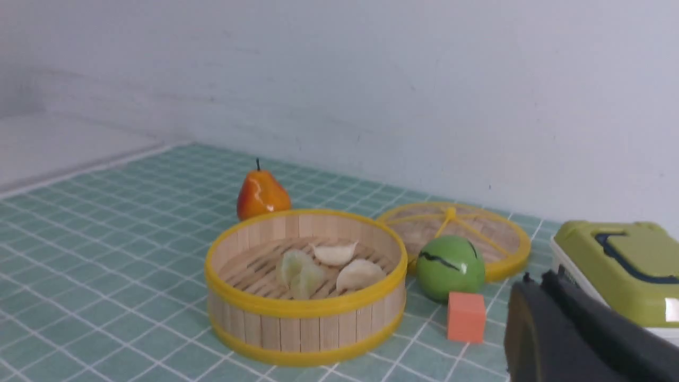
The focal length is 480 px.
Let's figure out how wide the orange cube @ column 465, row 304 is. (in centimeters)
3.7 centimeters
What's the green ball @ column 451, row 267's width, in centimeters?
7.9 centimeters
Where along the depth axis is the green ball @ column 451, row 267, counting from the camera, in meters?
0.538 meters
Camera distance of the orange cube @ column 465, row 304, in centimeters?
50.5 centimeters
